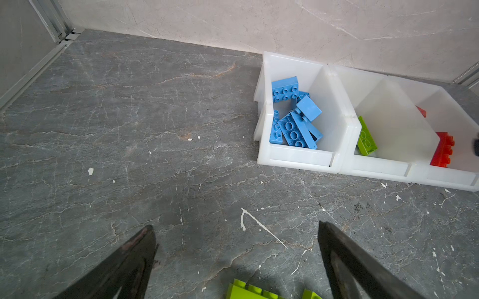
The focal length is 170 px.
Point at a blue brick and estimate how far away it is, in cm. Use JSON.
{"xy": [285, 87], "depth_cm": 30.0}
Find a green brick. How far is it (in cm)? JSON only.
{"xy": [366, 144], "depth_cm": 29.6}
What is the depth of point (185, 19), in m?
0.41
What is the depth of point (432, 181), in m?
0.25
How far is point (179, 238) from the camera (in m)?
0.19
